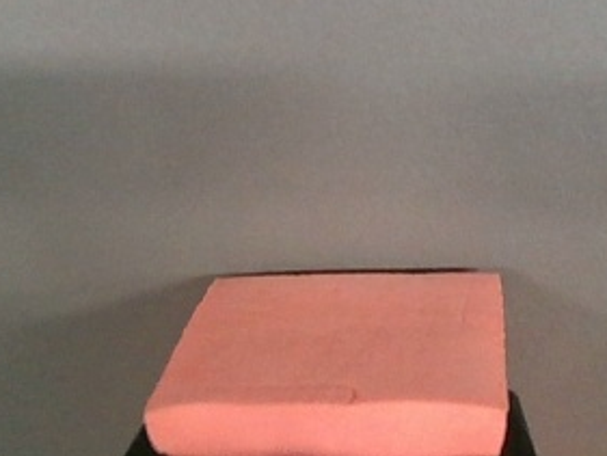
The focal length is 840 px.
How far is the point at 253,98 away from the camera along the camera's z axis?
18.5 centimetres

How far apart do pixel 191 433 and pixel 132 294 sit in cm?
7.4

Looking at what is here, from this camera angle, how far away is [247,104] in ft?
0.609

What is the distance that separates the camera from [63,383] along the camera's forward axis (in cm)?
21.2

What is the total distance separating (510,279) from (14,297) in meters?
0.116

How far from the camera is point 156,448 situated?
0.142 m

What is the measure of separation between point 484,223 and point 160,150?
0.075 meters

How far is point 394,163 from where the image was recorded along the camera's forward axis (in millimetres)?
187

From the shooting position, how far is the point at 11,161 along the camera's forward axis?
0.195 meters

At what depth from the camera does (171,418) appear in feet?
0.441

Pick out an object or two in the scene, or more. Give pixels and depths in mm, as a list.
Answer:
- orange block (327,437): 130 mm

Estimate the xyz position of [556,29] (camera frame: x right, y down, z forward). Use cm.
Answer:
(5.5, -4.3, 17.4)

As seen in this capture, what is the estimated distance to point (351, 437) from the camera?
129 mm

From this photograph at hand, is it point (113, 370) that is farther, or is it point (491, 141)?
point (113, 370)

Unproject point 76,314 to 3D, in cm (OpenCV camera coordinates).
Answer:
(-5.2, 2.0, 20.6)

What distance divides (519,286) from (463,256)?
1.5cm

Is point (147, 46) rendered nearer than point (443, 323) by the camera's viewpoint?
No

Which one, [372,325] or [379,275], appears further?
[379,275]
